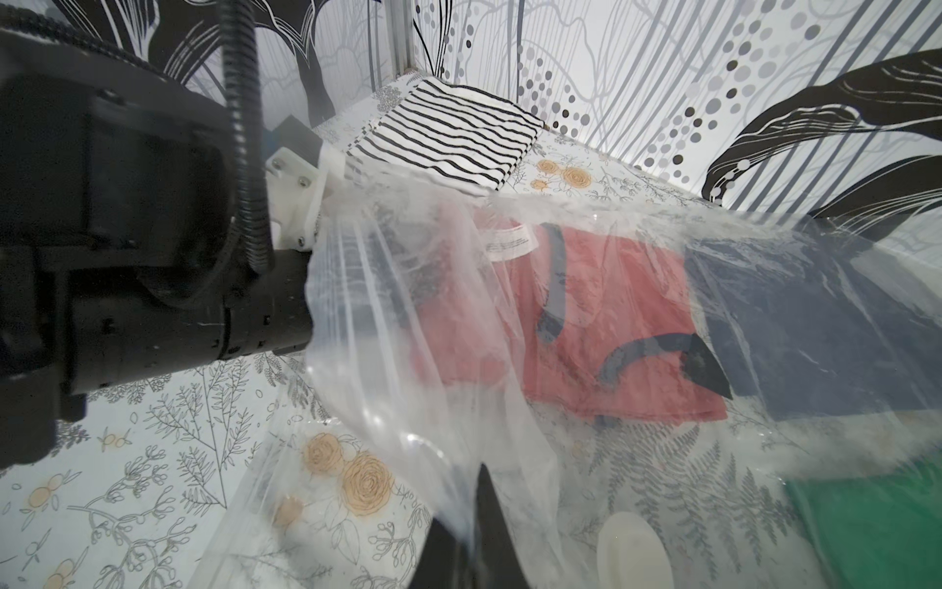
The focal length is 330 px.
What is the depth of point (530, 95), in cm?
51.6
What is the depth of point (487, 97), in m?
0.505
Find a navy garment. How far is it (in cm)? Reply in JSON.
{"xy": [858, 369], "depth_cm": 31.6}
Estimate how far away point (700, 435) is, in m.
0.274
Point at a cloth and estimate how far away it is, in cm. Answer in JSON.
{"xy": [459, 131], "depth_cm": 46.1}
